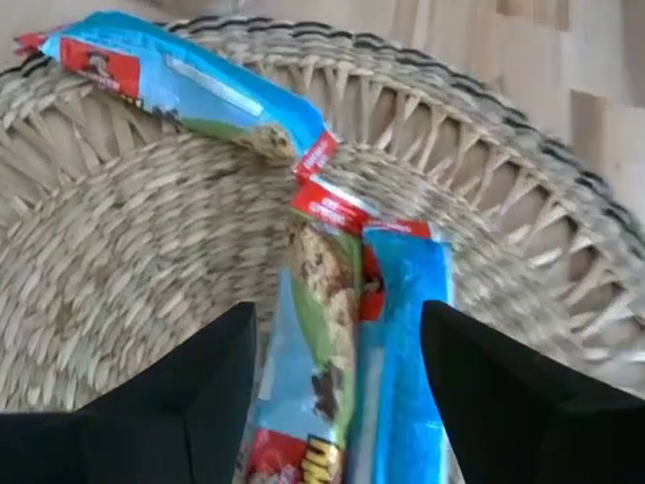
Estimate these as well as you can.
Distance of the blue granola bar at x=332, y=351 relative to the point at x=307, y=405? Round it.
2 cm
Tell me if the blue granola bar at x=332, y=351 is farther away than the point at x=466, y=96.
no
Which of the point at x=120, y=328 and the point at x=445, y=160 is at the greater distance from the camera?
the point at x=445, y=160
Estimate the real-world distance between the point at x=445, y=160 and the point at x=508, y=440. Round it.
15 cm
Depth estimate for the point at x=497, y=113, please. Round it.
22 cm
How much extra depth does the point at x=249, y=199 have over the point at x=508, y=440? Round it.
11 cm
